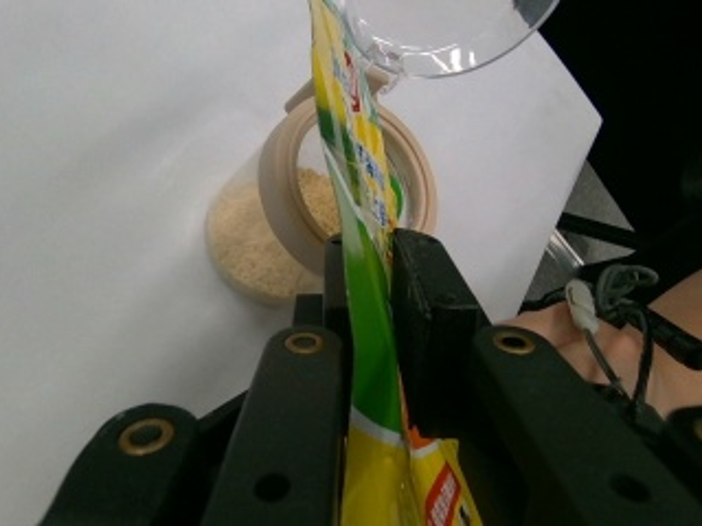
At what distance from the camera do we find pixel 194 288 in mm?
240

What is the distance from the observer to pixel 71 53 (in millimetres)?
230

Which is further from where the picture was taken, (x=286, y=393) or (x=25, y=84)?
(x=25, y=84)

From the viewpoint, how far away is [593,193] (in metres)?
1.569

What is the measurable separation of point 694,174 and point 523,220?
13.6 cm

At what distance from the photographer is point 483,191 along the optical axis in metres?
0.378

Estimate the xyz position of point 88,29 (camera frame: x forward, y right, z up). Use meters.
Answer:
(0.238, -0.135, 0.120)

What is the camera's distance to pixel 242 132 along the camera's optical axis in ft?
0.898

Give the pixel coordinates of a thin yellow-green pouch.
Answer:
[363,272]

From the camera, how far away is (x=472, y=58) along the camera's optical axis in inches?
7.65

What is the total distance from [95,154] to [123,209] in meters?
0.030

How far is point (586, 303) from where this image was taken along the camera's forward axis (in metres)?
0.194

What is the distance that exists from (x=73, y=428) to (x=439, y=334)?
0.624ft

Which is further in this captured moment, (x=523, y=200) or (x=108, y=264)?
(x=523, y=200)

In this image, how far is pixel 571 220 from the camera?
1.446 metres

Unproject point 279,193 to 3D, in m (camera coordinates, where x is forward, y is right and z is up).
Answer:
(0.175, -0.026, 0.025)

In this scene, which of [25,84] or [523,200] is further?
[523,200]

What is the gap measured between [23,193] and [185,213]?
0.238 feet
